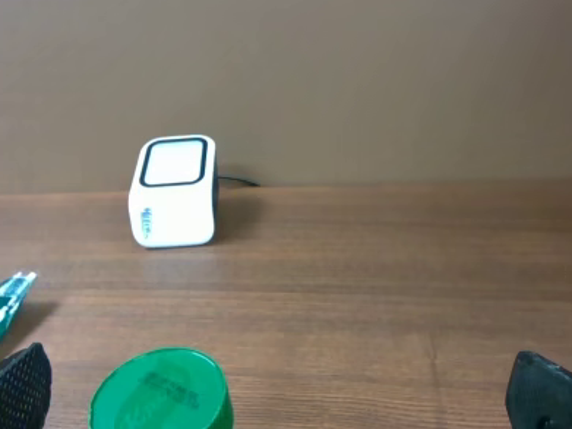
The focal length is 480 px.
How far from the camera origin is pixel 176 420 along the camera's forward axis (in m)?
0.212

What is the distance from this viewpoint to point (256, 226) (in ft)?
1.792

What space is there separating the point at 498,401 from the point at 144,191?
376mm

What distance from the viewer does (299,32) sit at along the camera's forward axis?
55.1cm

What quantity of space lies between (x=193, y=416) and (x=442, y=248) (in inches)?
13.25

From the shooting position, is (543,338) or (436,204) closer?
(543,338)

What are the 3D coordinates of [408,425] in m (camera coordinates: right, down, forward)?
(0.077, 0.132, 0.301)

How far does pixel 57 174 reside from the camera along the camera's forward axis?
0.669 metres

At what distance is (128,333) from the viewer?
395 millimetres

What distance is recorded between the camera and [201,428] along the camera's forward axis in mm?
208

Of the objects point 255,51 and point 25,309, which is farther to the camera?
point 255,51

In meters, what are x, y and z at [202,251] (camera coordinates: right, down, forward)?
(-0.089, 0.039, 0.507)

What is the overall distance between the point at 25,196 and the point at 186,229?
1.051 feet

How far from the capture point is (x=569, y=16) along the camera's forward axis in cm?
51.7

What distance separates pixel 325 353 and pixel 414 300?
0.324ft

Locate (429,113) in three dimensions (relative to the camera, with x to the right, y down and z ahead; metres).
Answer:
(0.176, -0.125, 0.582)

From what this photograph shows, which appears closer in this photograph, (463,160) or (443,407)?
(443,407)

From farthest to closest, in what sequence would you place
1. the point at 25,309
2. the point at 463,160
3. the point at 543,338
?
the point at 463,160
the point at 25,309
the point at 543,338

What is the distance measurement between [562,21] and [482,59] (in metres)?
0.090

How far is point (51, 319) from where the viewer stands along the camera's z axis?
41.7 cm

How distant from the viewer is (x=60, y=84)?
0.606 metres

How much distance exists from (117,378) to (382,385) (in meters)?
0.180

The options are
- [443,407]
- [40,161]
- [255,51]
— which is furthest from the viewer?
[40,161]
